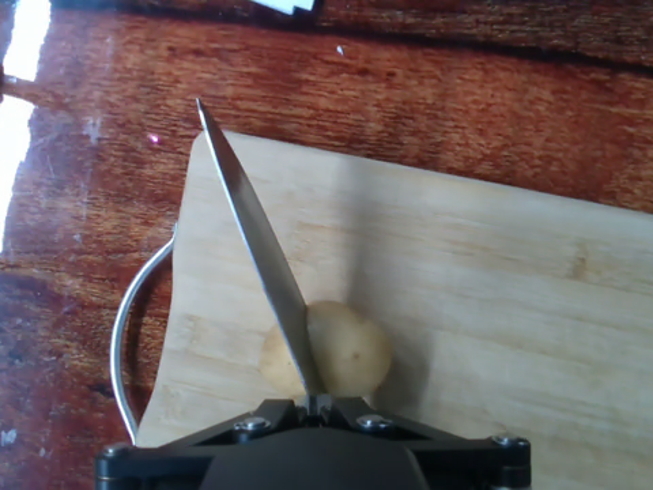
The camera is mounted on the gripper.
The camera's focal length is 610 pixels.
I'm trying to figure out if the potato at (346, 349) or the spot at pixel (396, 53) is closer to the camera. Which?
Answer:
the potato at (346, 349)
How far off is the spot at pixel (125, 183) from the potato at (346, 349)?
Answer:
15.7 cm
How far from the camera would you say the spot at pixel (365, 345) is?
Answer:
28.1 cm
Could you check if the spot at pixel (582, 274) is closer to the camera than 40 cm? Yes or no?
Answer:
yes
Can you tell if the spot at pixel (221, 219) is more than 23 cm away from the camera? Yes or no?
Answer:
yes
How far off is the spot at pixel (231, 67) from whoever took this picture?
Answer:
33.0 cm
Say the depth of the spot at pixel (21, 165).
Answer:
34.2 cm
